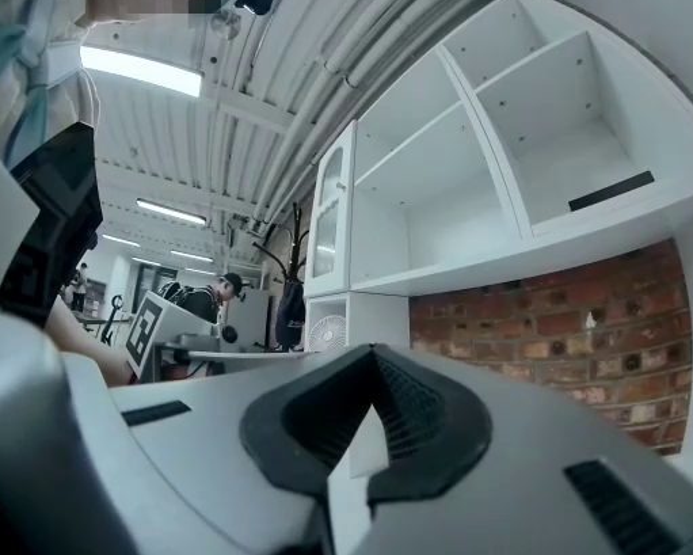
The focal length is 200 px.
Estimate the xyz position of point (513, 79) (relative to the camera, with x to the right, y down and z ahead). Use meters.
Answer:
(0.290, -0.350, 0.186)

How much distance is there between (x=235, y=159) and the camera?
2138 mm

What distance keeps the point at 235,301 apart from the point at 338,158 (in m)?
2.365

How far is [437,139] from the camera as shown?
0.373 meters

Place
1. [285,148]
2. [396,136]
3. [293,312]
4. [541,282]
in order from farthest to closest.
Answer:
[285,148], [293,312], [396,136], [541,282]

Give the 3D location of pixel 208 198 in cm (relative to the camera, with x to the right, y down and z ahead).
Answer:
(-217.7, -113.3, 277.5)

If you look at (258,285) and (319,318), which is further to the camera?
(258,285)

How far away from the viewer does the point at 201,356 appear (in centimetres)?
12.3

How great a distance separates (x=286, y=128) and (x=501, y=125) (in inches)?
68.76

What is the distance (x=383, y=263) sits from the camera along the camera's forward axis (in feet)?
1.985

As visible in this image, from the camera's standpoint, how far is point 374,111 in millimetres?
590

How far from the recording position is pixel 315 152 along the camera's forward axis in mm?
1608

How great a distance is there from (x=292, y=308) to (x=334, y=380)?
0.864 meters

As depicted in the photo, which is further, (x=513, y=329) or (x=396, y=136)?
(x=396, y=136)

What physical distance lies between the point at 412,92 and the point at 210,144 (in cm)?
234.3

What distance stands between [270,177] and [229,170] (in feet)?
3.106

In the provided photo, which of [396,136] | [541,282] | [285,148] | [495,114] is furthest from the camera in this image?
[285,148]

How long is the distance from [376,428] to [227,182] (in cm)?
327.2

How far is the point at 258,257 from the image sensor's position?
431.2cm

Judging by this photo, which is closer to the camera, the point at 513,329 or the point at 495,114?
the point at 495,114

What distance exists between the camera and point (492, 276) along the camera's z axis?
34.1 cm

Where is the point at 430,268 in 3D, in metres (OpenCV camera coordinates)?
(0.140, -0.014, 0.324)

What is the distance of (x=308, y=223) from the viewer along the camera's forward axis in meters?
1.936
